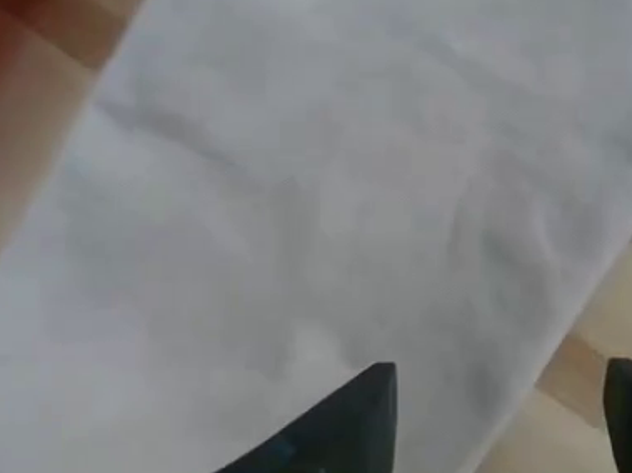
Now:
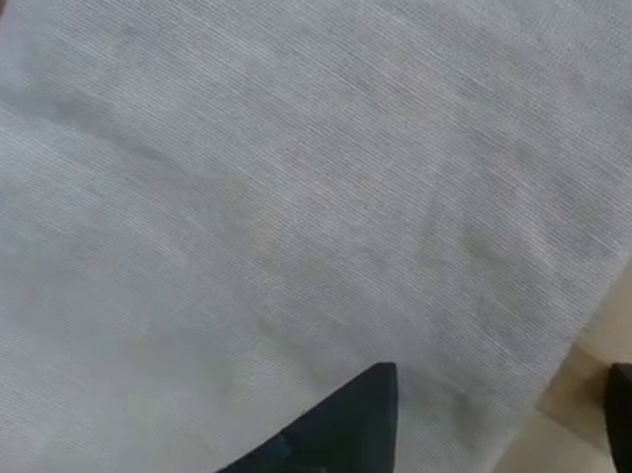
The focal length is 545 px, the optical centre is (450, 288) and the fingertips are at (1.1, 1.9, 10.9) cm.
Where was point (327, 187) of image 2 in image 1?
[378, 197]
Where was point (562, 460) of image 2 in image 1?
[565, 434]
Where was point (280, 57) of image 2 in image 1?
[347, 94]
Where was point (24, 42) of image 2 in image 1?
[131, 70]
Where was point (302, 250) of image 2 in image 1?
[352, 248]
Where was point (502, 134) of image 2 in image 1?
[520, 159]
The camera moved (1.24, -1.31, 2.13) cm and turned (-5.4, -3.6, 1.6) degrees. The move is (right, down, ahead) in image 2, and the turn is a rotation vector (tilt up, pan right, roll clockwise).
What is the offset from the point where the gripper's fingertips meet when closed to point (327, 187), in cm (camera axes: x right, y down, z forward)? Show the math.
In image 1: (378, 197)
Lens distortion: small
With the camera's turn undone = (378, 197) rotated by (5.4, 3.6, -1.6) degrees = (408, 146)
Parallax in x = 408 - 327 = 81 px
Pixels from centre = 408 - 450 = -42 px
Depth = (focal length * move right - pixels from centre * move ahead) / parallax = (545 * 1.24 - (-42) * 2.13) / 81 = (675.8 - (-89.46)) / 81 = 765.26 / 81 = 9.4 cm
Right of the camera = (x - centre x) * depth / focal length = (327 - 450) * 9.4 / 545 = -2.1 cm
Down from the camera = (y - centre y) * depth / focal length = (187 - 288) * 9.4 / 545 = -1.7 cm
Offset = (right, down, depth) - fingertips = (-2.1, -1.7, 9.4) - (1.1, 1.9, 10.9) = (-3.2, -3.6, -1.5) cm
Between the fingers? no
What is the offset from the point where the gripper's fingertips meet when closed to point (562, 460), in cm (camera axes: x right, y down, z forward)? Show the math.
In image 1: (565, 434)
Lens distortion: small
With the camera's turn undone = (565, 434) rotated by (5.4, 3.6, -1.6) degrees = (602, 378)
Parallax in y = 378 - 460 = -82 px
Pixels from centre = 378 - 288 = 90 px
Depth = (focal length * move down - pixels from centre * move ahead) / parallax = (545 * (-1.31) - 90 * 2.13) / (-82) = (-713.95 - 191.7) / (-82) = -905.65 / (-82) = 11.0 cm
Right of the camera = (x - centre x) * depth / focal length = (562 - 450) * 11.0 / 545 = 2.3 cm
Down from the camera = (y - centre y) * depth / focal length = (460 - 288) * 11.0 / 545 = 3.5 cm
Offset = (right, down, depth) - fingertips = (2.3, 3.5, 11.0) - (1.1, 1.9, 10.9) = (1.2, 1.6, 0.1) cm
Between the fingers? maybe
